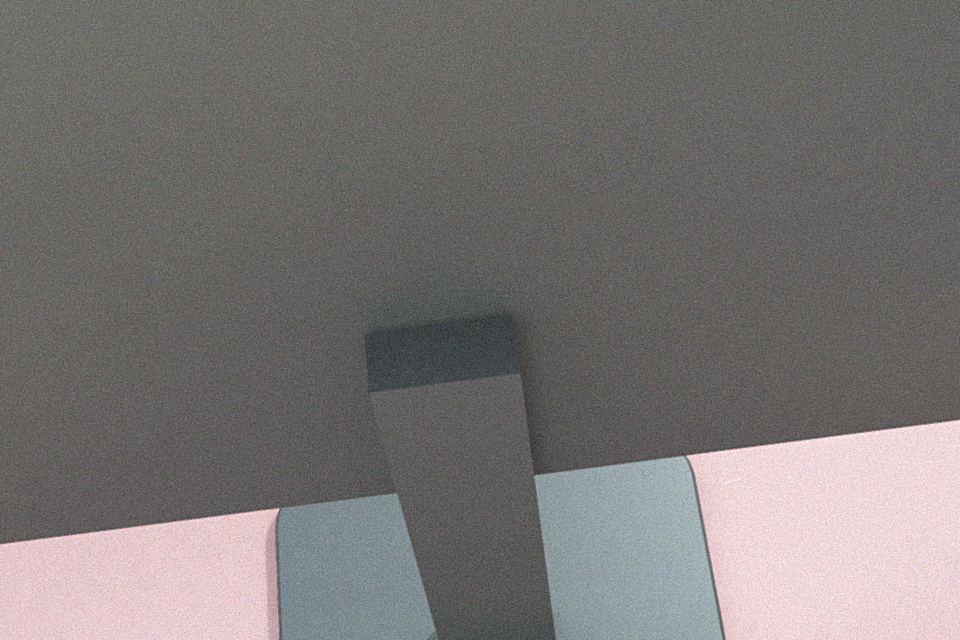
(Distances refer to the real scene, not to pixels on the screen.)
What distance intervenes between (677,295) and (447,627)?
243 millimetres

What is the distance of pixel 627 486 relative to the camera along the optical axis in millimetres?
891

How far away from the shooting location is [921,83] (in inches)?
21.49

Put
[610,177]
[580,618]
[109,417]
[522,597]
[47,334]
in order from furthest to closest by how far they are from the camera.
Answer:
[580,618]
[522,597]
[109,417]
[47,334]
[610,177]

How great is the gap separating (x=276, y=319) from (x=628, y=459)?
0.19 meters

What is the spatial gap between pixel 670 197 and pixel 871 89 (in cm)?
7.7

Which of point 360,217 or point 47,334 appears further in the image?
point 47,334

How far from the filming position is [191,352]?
634 millimetres

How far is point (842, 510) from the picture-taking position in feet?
2.90

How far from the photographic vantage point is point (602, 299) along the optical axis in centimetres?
63.2

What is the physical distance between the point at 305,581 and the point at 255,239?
1.110 ft

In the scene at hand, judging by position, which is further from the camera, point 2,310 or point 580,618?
point 580,618

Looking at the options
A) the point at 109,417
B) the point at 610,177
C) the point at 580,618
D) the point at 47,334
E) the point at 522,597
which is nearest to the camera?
the point at 610,177

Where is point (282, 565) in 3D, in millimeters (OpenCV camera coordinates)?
(-101, 126, 884)

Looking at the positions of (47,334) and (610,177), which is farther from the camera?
(47,334)

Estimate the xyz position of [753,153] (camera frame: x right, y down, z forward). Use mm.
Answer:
(90, -55, 568)

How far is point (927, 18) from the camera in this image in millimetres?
520

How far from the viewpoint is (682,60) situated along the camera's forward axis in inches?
20.68

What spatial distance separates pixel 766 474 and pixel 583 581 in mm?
115

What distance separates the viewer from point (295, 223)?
0.57 metres

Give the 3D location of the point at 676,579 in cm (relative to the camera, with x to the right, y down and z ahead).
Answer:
(9.8, 12.9, 86.1)

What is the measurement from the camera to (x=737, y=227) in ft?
1.98

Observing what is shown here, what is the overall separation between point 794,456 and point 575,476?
0.12 metres
